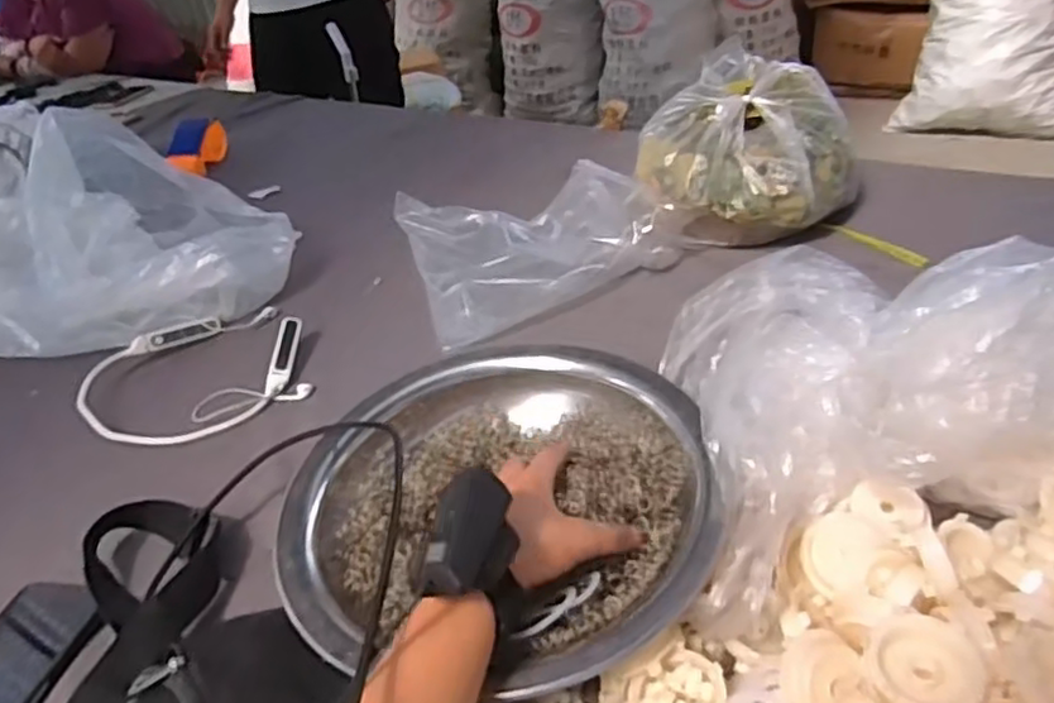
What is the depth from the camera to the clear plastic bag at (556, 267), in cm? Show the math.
Opposite edges: (429, 311), (676, 223)
True size across the line of sight ≈ 30.9 cm
Size in the image = √((676 - 429)² + (311 - 223)²) = 262 px
Focal length ≈ 770 px
Depth = focal length · true size / size in the image = 770 · 30.9 / 262 = 90.8 cm
